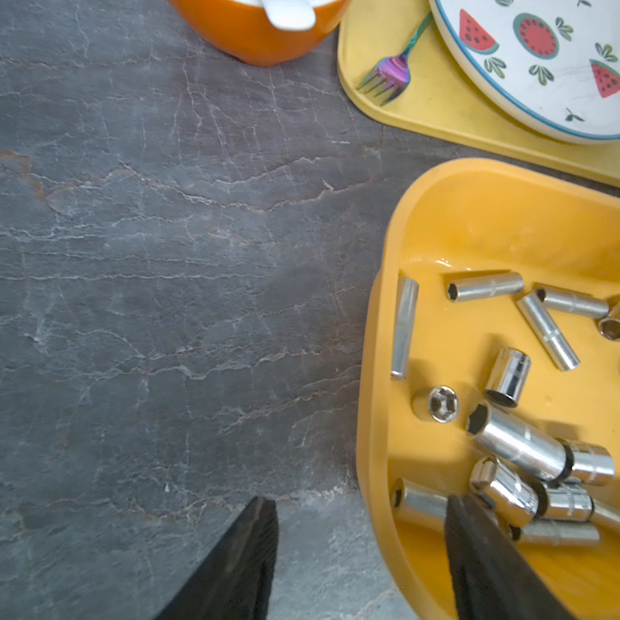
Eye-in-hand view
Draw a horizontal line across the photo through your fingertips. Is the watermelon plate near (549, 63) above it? yes
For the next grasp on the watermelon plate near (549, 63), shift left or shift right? right
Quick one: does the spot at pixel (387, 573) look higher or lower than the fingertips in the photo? lower
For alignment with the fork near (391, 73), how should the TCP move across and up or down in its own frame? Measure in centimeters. 2.0 right / 11.7 up
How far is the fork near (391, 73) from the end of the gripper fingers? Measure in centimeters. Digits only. 23.3
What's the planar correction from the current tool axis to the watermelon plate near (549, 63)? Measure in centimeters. 14.6 right / 12.9 up
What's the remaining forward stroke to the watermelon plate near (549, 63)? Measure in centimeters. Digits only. 25.5
